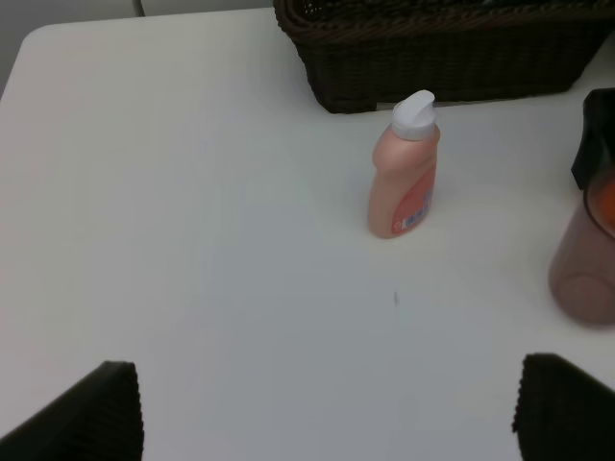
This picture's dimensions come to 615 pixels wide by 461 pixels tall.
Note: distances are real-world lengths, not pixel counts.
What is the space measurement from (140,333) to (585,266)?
296 millimetres

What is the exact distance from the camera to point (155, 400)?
379mm

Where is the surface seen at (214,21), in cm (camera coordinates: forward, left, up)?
(66.5, 10.3, 23.2)

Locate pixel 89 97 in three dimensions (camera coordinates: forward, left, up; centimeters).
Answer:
(58.2, 21.4, 12.8)

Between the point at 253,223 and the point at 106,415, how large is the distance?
37.3 centimetres

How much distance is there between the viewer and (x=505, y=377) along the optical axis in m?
0.382

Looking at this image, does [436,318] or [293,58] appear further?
[293,58]

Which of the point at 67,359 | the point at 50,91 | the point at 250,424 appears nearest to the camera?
the point at 250,424

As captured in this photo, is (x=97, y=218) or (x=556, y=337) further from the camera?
(x=97, y=218)

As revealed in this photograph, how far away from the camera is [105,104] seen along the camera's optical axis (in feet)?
1.885

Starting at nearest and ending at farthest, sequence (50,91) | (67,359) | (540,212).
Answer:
(67,359) < (540,212) < (50,91)

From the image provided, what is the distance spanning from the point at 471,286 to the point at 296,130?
219mm

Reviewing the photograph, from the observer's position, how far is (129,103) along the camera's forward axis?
1.885 feet

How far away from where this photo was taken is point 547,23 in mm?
462

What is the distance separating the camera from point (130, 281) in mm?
439

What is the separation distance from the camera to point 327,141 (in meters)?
0.532

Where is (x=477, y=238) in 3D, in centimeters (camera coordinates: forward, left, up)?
(45.6, -13.3, -0.9)

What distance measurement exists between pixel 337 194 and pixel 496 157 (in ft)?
0.474

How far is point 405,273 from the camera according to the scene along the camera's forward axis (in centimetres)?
43.7

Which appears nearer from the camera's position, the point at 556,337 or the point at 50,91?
the point at 556,337

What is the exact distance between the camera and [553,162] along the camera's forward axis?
50.5 cm

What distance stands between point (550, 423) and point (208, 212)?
0.396m

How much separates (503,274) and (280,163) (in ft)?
0.682
